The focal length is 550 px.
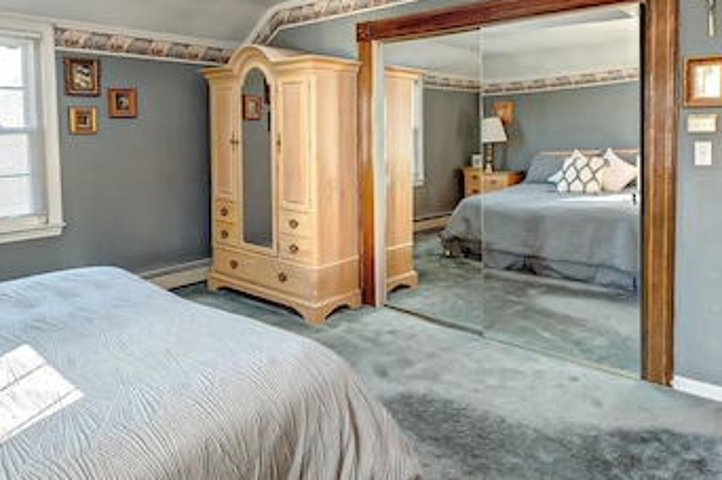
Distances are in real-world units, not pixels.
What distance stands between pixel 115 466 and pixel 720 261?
2.68m

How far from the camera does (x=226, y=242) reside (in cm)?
447

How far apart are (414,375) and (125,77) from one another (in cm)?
305

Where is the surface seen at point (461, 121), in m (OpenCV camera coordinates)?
(0.77, -0.93, 4.15)

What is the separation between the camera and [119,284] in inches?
96.0

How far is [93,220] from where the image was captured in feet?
13.6

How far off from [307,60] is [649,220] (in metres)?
2.30

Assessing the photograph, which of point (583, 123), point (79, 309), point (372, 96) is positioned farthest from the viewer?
point (372, 96)

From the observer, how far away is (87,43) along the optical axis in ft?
12.7

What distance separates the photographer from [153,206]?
14.7 feet

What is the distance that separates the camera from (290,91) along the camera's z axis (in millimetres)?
3779

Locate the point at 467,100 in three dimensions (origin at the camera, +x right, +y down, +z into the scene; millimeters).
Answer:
(798, -1056, 4005)

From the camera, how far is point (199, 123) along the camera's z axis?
15.2 ft

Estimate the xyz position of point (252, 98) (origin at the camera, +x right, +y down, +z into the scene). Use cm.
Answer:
(-82, -108, 404)

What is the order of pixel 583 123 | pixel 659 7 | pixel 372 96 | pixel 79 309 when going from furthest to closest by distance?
1. pixel 372 96
2. pixel 583 123
3. pixel 659 7
4. pixel 79 309

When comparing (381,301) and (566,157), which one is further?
(381,301)

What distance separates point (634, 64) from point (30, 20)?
3.79m

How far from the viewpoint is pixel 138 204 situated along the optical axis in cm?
438

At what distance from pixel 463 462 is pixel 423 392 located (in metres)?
0.60

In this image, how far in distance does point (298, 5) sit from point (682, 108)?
115 inches

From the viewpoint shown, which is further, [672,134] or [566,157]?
[566,157]

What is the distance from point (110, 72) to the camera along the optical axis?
4039 mm

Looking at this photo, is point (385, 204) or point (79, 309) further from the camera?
point (385, 204)
